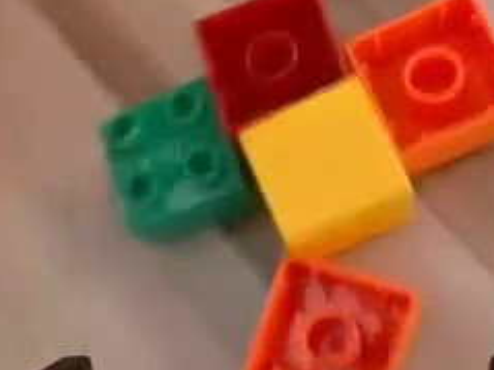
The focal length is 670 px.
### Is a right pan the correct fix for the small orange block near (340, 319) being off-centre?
Yes

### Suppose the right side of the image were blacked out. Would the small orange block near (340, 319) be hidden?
Yes

